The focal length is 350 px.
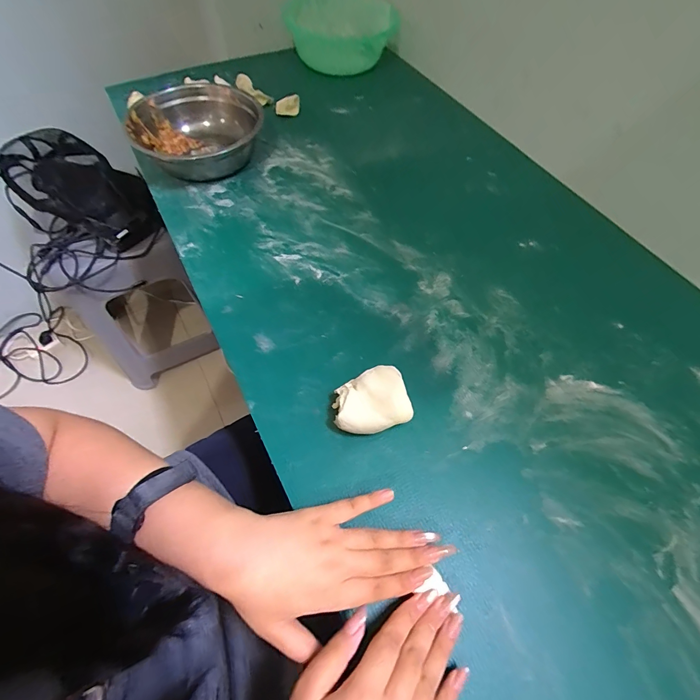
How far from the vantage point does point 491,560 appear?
1.039 ft

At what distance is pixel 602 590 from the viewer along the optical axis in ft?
1.003

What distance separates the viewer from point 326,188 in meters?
0.557

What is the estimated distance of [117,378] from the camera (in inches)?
44.23

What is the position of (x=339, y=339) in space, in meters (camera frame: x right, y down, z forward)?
(-0.013, -0.012, 0.424)

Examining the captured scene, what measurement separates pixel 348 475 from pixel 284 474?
63 mm

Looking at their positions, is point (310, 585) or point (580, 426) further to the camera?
point (580, 426)

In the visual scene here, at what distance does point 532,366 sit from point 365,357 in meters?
0.195

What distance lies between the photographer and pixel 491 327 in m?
0.439

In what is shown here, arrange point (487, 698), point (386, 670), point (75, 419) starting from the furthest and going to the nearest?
point (75, 419) > point (487, 698) > point (386, 670)

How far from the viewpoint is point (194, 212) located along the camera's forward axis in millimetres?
514

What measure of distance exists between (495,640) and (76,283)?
89.6 cm

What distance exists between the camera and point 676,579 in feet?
1.022

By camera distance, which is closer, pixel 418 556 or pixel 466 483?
pixel 418 556

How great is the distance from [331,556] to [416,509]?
0.328 ft

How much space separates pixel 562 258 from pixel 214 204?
51.2 cm

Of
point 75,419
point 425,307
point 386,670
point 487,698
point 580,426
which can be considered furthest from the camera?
point 425,307

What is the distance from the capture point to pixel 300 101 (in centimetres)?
65.9

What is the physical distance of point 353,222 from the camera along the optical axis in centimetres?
52.9

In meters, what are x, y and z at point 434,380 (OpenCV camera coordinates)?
(0.095, 0.035, 0.400)

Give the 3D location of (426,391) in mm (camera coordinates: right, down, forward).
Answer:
(85, 46, 392)

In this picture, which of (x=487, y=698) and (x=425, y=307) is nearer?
(x=487, y=698)

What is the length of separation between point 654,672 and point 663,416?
236 mm
